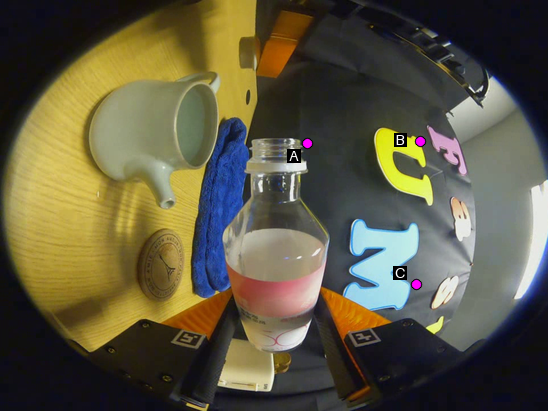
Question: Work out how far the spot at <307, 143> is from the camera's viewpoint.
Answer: 22.7 inches

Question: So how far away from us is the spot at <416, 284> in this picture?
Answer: 19.1 inches

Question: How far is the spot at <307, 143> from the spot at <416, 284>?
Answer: 28.5 inches

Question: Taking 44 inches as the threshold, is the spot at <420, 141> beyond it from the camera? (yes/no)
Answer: no

